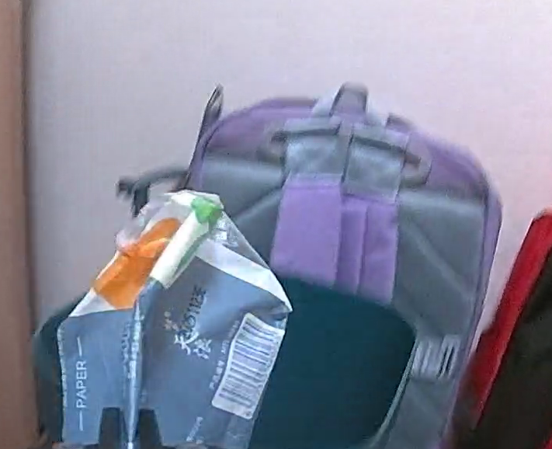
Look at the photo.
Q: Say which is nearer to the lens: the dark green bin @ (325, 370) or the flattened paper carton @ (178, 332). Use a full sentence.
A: Of the dark green bin @ (325, 370) and the flattened paper carton @ (178, 332), the one in front from the camera's view is the flattened paper carton.
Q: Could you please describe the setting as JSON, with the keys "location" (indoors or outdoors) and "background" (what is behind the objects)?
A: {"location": "indoors", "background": "plain pale wall"}
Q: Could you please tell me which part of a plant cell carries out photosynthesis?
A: The chloroplast
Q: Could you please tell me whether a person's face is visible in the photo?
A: No, there is no face visible in the photo.
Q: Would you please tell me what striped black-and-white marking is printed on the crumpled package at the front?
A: The package has a barcode printed on it.
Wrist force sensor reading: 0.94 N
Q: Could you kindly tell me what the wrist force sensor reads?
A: 0.94 N
